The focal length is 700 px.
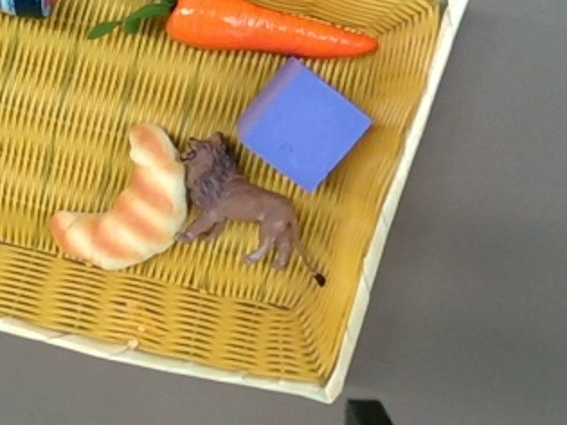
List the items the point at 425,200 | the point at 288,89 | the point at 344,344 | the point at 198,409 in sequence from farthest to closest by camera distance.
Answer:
the point at 198,409 → the point at 425,200 → the point at 344,344 → the point at 288,89

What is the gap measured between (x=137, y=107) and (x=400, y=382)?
299mm

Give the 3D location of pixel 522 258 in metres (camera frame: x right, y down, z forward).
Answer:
(0.177, 0.033, 0.551)

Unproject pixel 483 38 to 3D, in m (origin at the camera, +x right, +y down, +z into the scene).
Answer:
(0.139, -0.123, 0.502)

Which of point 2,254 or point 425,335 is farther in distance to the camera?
point 425,335

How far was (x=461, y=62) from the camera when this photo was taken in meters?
0.51

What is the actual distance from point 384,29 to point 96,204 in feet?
0.80

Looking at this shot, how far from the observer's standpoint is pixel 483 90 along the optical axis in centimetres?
51.3

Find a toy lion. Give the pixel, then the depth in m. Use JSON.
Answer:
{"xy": [234, 209], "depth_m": 0.493}

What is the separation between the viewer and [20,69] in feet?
1.58

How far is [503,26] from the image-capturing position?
0.50m

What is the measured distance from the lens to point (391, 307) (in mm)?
557

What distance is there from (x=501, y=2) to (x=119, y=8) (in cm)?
26.6

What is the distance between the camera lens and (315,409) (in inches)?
22.84

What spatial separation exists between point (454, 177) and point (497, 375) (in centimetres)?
16.6

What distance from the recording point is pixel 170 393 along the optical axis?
0.57 m

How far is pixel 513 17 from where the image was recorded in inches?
19.64

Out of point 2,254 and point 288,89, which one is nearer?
point 288,89
